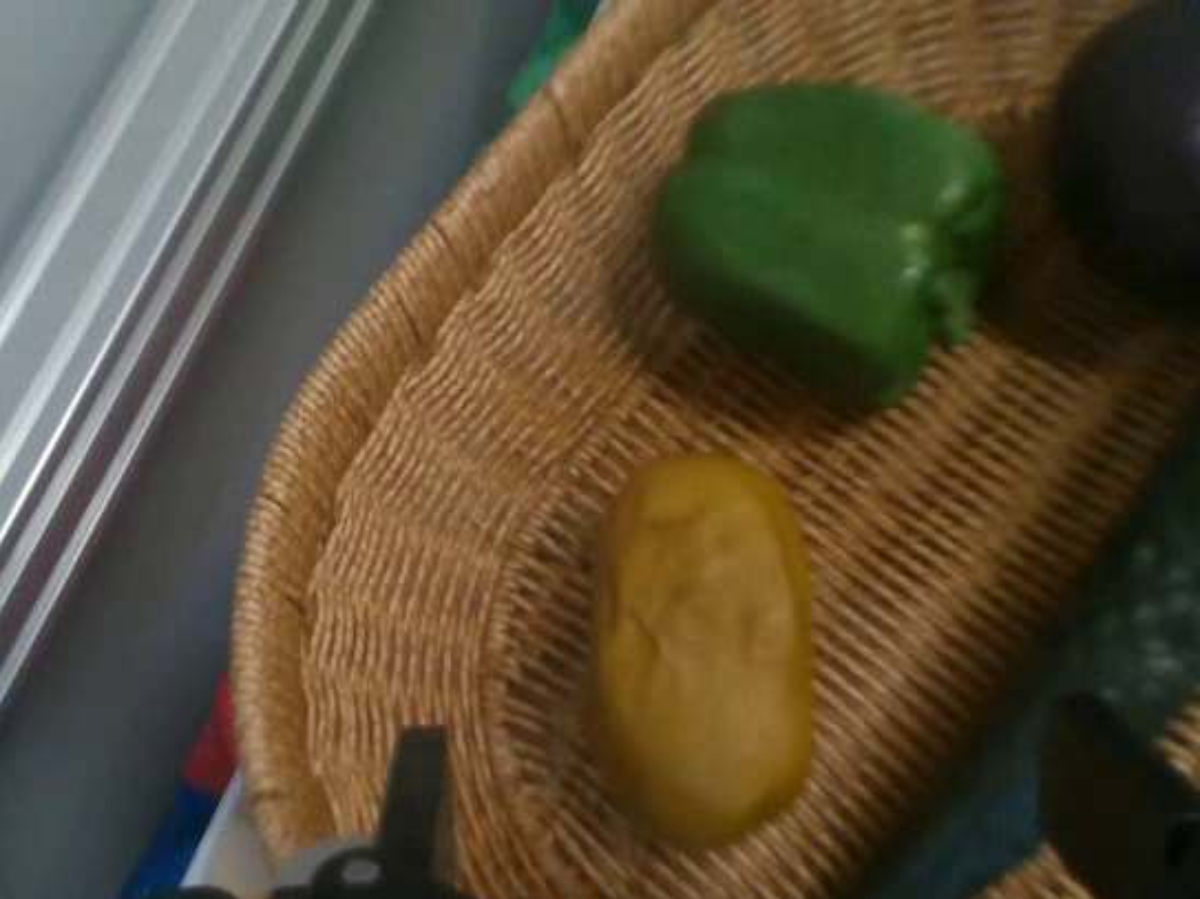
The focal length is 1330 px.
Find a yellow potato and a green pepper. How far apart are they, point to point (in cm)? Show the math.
Yellow potato: pixel (701, 646), depth ~ 31.6 cm
Green pepper: pixel (827, 233), depth ~ 32.7 cm
Offset across the image ~ 10.5 cm
Depth offset = 32.7 - 31.6 = 1.1 cm
Total distance = sqrt(offset across the image**2 + depth offset**2) = sqrt(10.5**2 + 1.1**2) = 10.6 cm
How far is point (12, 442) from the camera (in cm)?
43.5
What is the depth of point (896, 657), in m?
0.351
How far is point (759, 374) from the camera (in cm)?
38.3
